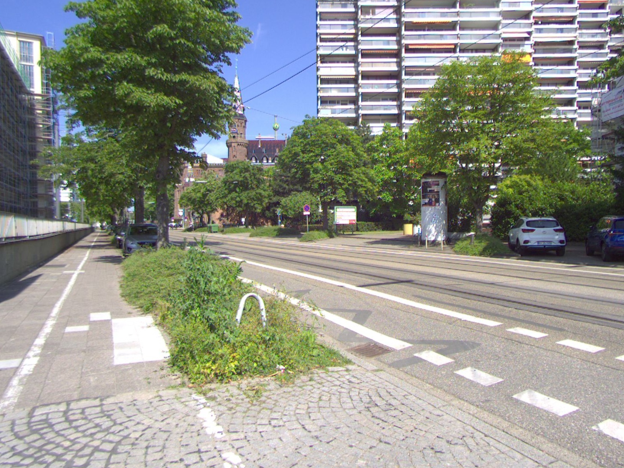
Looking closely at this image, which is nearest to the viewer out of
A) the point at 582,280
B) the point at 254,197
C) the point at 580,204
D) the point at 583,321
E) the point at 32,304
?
the point at 583,321

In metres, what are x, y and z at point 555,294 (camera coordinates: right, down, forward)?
(4.65, 1.11, 8.02)

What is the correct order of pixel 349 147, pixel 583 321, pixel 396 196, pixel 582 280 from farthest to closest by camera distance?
pixel 396 196 > pixel 349 147 > pixel 582 280 > pixel 583 321

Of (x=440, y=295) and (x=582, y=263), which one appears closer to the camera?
(x=440, y=295)

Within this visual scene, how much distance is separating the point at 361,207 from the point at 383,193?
34.3 ft

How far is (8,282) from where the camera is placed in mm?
9919

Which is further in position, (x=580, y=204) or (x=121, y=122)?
(x=580, y=204)

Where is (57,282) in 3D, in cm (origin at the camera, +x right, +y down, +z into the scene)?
(-604, 111, 1022)

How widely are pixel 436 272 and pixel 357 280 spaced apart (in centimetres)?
247

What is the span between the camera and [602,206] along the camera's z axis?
71.6ft

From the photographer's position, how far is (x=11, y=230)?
12.6 m

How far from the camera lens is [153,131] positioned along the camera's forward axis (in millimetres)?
14055

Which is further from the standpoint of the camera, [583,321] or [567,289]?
[567,289]

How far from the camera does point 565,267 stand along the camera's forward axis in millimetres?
12795

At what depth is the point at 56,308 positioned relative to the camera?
278 inches

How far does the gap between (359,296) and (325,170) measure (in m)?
27.4

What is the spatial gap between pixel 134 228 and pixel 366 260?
12876mm

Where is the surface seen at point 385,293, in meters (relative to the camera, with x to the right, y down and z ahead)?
(1.50, 1.17, 8.62)

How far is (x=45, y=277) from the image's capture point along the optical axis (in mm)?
11057

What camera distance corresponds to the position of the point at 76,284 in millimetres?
9827

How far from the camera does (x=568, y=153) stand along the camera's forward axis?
50722mm

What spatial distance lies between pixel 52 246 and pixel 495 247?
21.4 metres

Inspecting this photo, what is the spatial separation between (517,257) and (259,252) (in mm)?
11055
